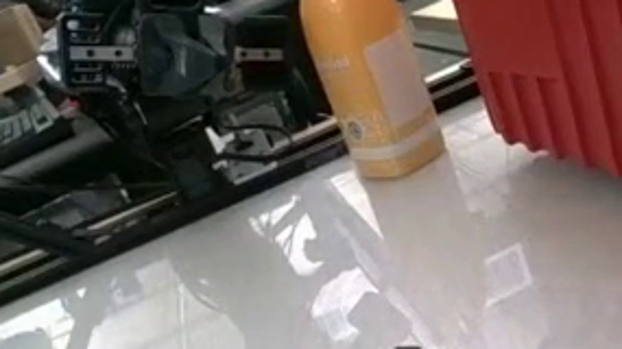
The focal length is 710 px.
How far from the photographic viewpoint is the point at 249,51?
61.5 centimetres

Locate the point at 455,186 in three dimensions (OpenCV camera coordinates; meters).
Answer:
(0.118, 0.011, 0.573)

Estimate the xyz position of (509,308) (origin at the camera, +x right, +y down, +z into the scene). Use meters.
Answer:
(0.113, 0.076, 0.388)

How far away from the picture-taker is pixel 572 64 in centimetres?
44.9

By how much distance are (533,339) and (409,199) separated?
24.2 centimetres

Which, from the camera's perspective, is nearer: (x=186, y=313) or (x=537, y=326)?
(x=537, y=326)

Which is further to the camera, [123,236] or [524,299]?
[123,236]

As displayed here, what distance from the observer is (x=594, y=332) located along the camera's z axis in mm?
340

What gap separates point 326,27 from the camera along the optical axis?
1.989 ft

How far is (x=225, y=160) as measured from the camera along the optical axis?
776mm

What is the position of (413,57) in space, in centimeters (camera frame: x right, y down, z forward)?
(9.1, -10.1, 63.2)

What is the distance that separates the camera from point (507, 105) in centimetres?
55.2

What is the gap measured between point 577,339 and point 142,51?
1.238 feet

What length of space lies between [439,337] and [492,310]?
0.112ft

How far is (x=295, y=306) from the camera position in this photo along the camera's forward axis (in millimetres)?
485

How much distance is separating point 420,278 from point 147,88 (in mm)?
260

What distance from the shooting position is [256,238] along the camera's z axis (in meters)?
0.631

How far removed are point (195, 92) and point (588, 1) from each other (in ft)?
0.954

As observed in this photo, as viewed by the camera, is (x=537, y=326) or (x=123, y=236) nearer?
(x=537, y=326)

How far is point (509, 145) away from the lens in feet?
1.853

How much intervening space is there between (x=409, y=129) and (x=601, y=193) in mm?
199
